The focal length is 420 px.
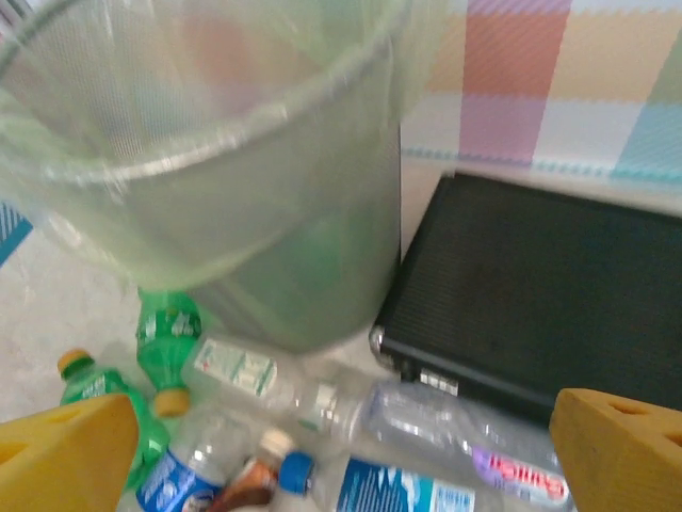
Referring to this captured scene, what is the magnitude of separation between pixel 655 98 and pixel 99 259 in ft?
1.631

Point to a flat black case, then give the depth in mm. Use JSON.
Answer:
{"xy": [534, 288], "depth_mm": 340}

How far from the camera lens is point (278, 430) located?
35.5 centimetres

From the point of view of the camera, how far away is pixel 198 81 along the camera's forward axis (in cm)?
38.0

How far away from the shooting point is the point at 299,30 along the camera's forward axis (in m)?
0.364

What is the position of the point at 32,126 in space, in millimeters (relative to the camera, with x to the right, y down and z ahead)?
(-158, -68, 215)

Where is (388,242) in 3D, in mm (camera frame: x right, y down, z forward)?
(44, -12, 352)

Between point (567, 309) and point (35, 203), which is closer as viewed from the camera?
point (35, 203)

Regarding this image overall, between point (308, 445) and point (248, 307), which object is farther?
point (308, 445)

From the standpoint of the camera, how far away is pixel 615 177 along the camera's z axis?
0.479 m

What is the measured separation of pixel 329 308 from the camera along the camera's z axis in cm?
34.5

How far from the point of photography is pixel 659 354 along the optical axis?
29.4 centimetres

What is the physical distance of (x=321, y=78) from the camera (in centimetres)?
17.7

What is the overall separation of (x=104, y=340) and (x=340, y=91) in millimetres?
430

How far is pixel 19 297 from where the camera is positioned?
1.766ft

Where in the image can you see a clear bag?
(63,204)

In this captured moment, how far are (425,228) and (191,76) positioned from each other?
10.01 inches

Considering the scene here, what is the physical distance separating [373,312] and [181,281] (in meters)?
0.199

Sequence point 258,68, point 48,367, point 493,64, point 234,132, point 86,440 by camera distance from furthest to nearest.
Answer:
point 48,367, point 493,64, point 258,68, point 234,132, point 86,440
